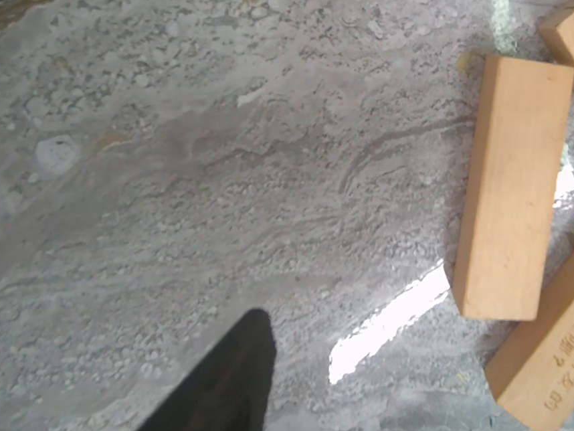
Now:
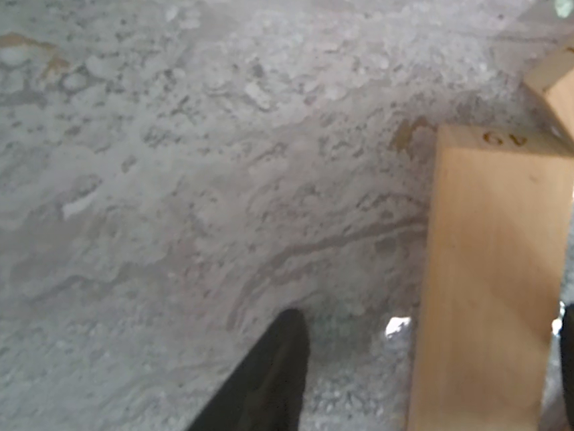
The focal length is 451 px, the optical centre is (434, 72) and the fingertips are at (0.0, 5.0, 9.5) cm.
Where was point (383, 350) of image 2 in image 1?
[441, 211]
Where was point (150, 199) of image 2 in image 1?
[298, 95]
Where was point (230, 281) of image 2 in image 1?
[344, 156]
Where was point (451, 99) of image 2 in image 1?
[493, 38]
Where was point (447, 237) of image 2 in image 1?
[498, 113]
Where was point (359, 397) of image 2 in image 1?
[423, 246]
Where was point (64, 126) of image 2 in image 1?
[247, 42]
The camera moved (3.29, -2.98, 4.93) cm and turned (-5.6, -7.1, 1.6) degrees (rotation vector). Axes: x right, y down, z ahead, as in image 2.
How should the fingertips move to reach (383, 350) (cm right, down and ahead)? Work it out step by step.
Match in image 1: (441, 211)
Lens distortion: small
Without the rotation = (441, 211) rotated by (5.6, 7.1, -1.6) degrees = (500, 164)
Disparity in y = 164 − 350 = -186 px
Pixels from centre = 164 − 72 = 92 px
Depth = (focal length × move down − pixels from centre × move ahead) / disparity = (451 × (-2.98) − 92 × 4.93) / (-186) = (-1343.98 − 453.56) / (-186) = -1797.54 / (-186) = 9.7 cm
Right of the camera ≈ -1.1 cm
Down from the camera ≈ 5.6 cm
Offset = (right, down, depth) − fingertips = (-1.1, 5.6, 9.7) − (0.0, 5.0, 9.5) = (-1.1, 0.6, 0.2) cm
Would closing now pinch that exact spot? yes
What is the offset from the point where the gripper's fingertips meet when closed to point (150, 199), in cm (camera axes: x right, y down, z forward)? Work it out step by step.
Match in image 1: (298, 95)
Lens distortion: small
Without the rotation = (298, 95) rotated by (5.6, 7.1, -1.6) degrees = (357, 54)
Disparity in x = 357 − 150 = 207 px
Pixels from centre = 357 − 434 = -77 px
Depth = (focal length × move right − pixels from centre × move ahead) / disparity = (451 × 3.29 − (-77) × 4.93) / 207 = (1483.79 − (-379.61)) / 207 = 1863.4 / 207 = 9.0 cm
Right of the camera = (x − centre x) × depth / focal length = (150 − 434) × 9.0 / 451 = -5.7 cm
Down from the camera = (y − centre y) × depth / focal length = (199 − 72) × 9.0 / 451 = 2.5 cm
Offset = (right, down, depth) − fingertips = (-5.7, 2.5, 9.0) − (0.0, 5.0, 9.5) = (-5.7, -2.5, -0.5) cm
Would closing now pinch that exact spot? no
